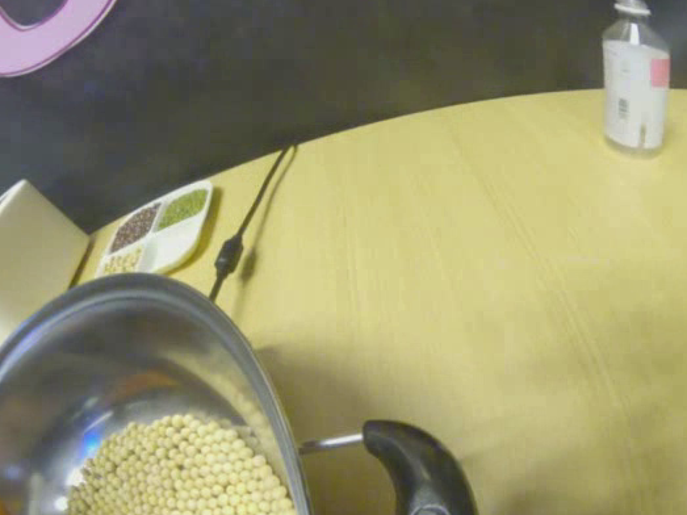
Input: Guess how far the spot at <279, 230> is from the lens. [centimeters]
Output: About 41.3 centimeters.
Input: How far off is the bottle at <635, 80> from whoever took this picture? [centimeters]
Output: About 28.1 centimeters.
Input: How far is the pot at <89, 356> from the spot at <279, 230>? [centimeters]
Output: About 23.7 centimeters.
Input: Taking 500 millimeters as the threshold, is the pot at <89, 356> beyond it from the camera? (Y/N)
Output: N.
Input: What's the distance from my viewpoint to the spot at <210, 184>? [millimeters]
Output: About 497 millimeters.
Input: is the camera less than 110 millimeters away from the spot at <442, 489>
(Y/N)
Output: Y.
